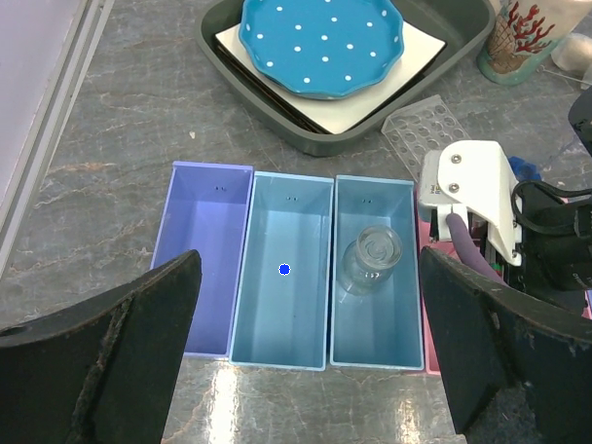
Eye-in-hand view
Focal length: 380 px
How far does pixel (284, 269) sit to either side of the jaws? 2.8 centimeters left
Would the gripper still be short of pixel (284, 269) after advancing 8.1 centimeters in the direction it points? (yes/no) yes
